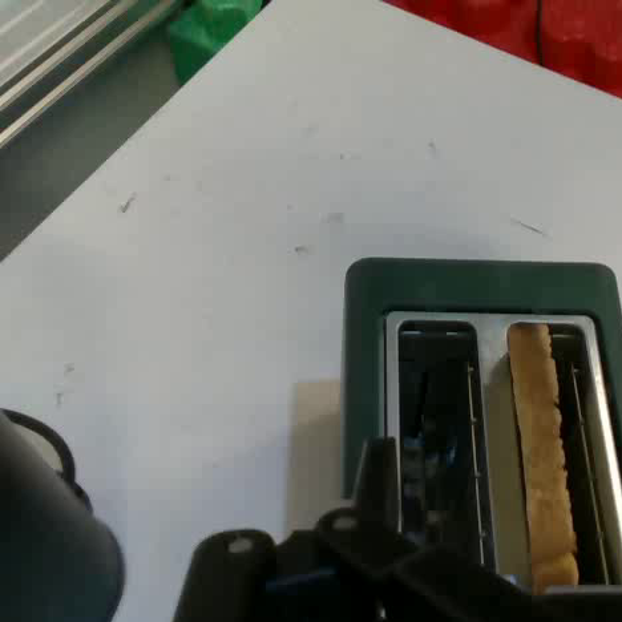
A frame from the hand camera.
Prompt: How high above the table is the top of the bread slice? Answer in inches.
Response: about 8.4 inches

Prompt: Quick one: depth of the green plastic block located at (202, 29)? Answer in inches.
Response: about 30.8 inches

